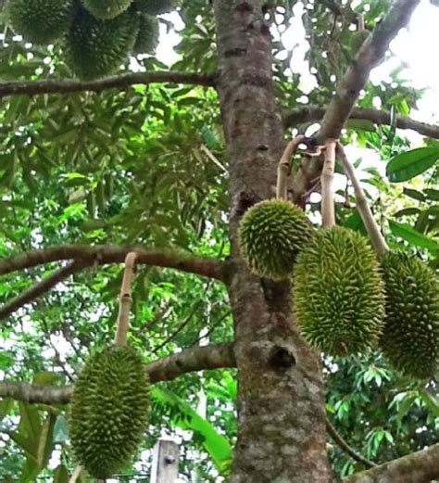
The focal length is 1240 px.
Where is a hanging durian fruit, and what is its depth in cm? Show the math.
Location: (111, 399)
Edge pixels: (98, 478), (133, 252)
Size in the image = sqrt((133 - 98)**2 + (478 - 252)**2) = 229 px
Actual size ~ 40.3 cm
Depth = focal length * actual size / size in the image = 1240 * 40.3 / 229 = 218.2 cm
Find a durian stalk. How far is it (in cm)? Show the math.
Location: (363, 205)
Edge pixels: (337, 142), (382, 254)
Size in the image = sqrt((382 - 337)**2 + (254 - 142)**2) = 121 px
Actual size ~ 21.7 cm
Depth = focal length * actual size / size in the image = 1240 * 21.7 / 121 = 222.4 cm
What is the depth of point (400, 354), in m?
2.12
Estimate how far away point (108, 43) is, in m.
2.90
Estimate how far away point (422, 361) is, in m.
2.14
